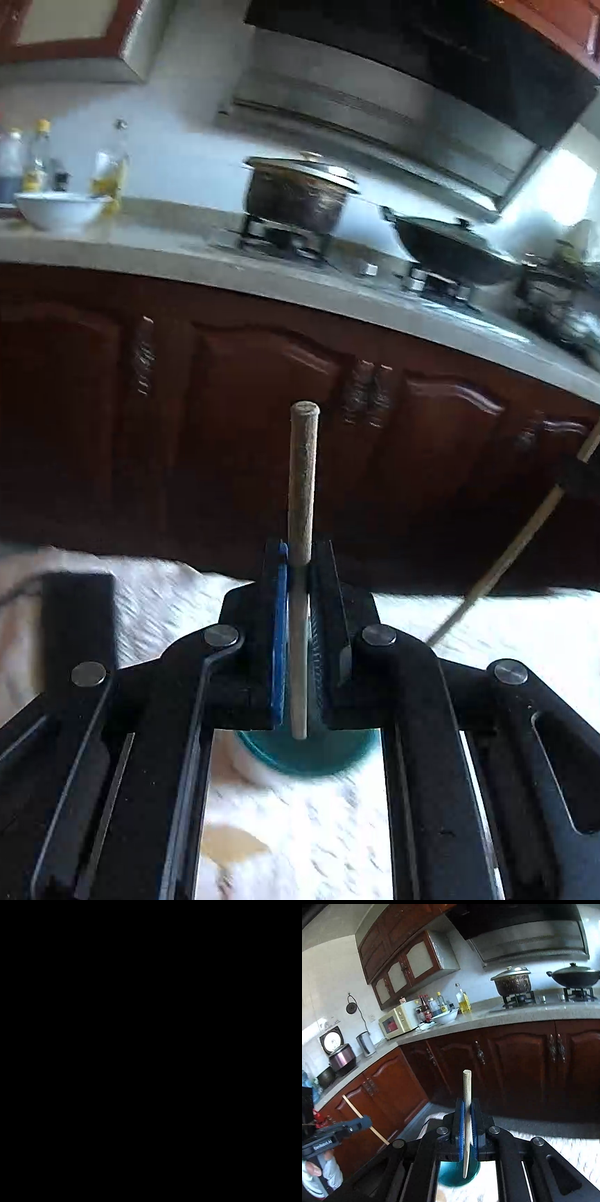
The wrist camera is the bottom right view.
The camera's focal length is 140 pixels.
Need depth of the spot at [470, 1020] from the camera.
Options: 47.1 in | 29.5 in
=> 29.5 in
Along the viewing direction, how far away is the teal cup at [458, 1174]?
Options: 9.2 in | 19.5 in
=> 9.2 in
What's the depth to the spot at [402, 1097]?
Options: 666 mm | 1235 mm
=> 1235 mm
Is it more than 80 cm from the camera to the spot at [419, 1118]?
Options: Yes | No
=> Yes
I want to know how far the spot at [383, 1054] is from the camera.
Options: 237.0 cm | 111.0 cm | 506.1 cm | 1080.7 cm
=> 111.0 cm
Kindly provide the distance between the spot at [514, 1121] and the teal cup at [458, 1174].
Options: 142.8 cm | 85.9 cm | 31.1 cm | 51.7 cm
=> 85.9 cm
